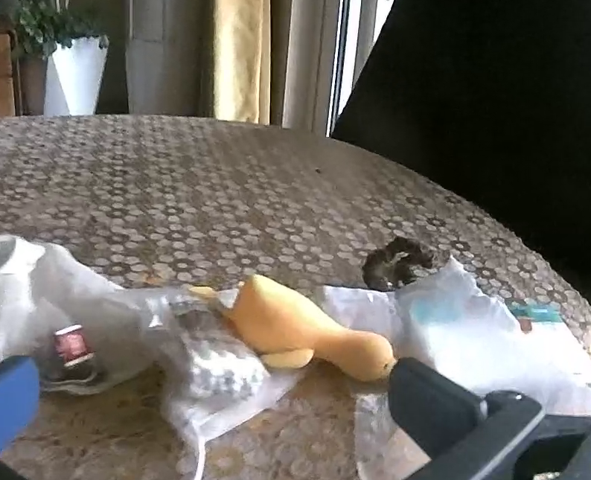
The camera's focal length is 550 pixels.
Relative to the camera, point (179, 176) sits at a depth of 0.56 m.
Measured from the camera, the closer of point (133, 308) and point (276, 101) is point (133, 308).
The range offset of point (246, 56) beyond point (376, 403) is 1.36 m.
